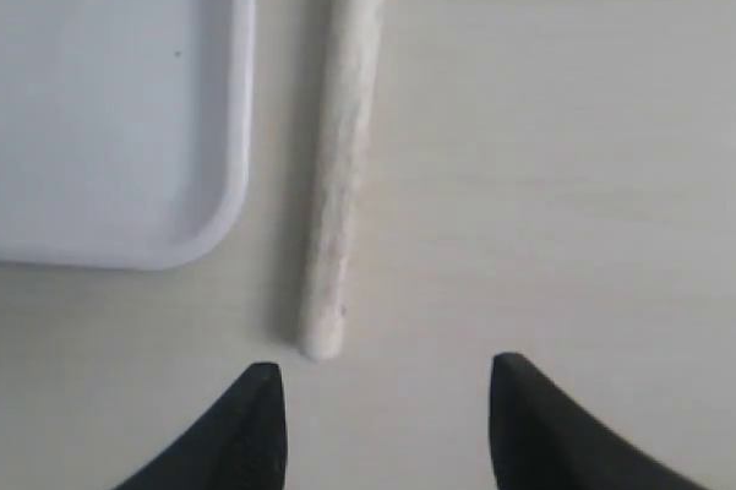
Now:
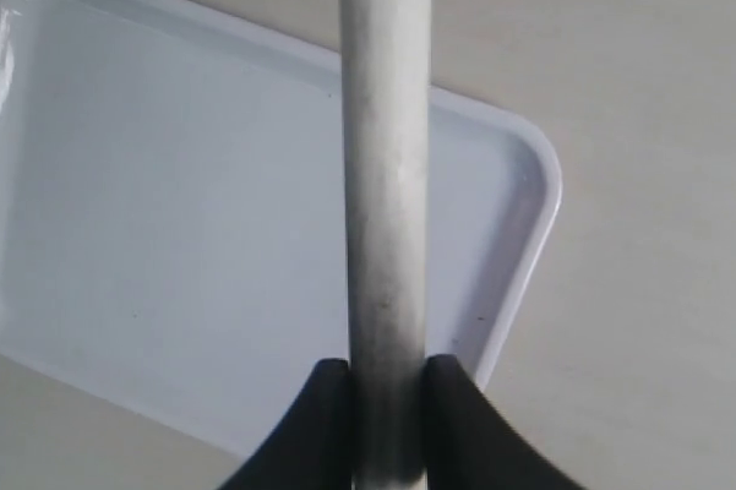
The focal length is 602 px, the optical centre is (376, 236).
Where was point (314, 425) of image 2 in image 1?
on the gripper
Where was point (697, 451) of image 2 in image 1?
[583, 5]
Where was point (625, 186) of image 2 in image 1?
out of view
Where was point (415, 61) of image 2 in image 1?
moved
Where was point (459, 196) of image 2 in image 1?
out of view
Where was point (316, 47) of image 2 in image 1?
out of view
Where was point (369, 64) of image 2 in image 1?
moved
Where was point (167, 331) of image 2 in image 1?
out of view
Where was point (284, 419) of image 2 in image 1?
on the gripper
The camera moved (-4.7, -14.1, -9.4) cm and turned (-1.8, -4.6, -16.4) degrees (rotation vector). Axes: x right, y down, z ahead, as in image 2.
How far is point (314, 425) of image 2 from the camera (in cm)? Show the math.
Same point in image 1: it moves with the camera, so can't triangulate
Estimated depth: about 9.0 cm
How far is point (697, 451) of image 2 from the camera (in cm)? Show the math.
Same point in image 1: (583, 5)
Lens distortion: small
Corrected for the turn = (583, 5) rotated by (1.8, 4.6, 16.4) degrees = (704, 53)
Disparity in y = 53 - 451 = -398 px
Pixels from centre = 53 - 236 = -183 px
Depth = (focal length * move down - pixels from centre * move ahead) / disparity = (602 * (-14.1) - (-183) * (-9.4)) / (-398) = (-8488.2 - 1720.2) / (-398) = -10208.4 / (-398) = 25.6 cm
